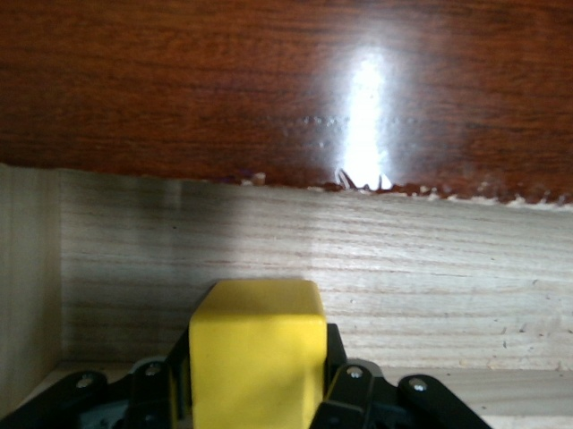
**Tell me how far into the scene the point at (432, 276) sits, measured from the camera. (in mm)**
186

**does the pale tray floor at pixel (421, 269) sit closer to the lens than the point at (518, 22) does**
No

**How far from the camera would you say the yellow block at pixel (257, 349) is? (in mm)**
129

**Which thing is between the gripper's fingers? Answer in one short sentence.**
A yellow block is between the gripper's fingers.

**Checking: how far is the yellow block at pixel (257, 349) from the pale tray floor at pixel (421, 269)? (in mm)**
102

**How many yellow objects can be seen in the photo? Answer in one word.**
One

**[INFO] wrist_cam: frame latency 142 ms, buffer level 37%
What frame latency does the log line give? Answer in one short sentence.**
The frame latency is 142 ms.

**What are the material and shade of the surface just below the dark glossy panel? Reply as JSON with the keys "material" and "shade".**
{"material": "wood", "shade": "pale"}

